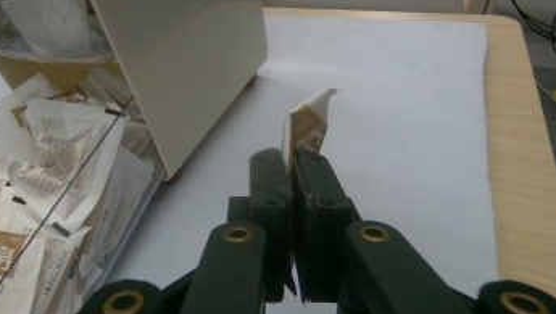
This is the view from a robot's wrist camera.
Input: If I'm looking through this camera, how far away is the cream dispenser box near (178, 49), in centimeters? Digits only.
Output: 19.6
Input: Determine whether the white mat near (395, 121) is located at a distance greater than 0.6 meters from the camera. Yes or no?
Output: No
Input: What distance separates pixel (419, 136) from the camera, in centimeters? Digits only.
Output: 25.7
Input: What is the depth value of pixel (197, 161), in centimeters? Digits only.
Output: 25.2
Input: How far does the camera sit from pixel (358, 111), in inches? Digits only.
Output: 11.0
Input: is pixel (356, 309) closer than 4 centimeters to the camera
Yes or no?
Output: No
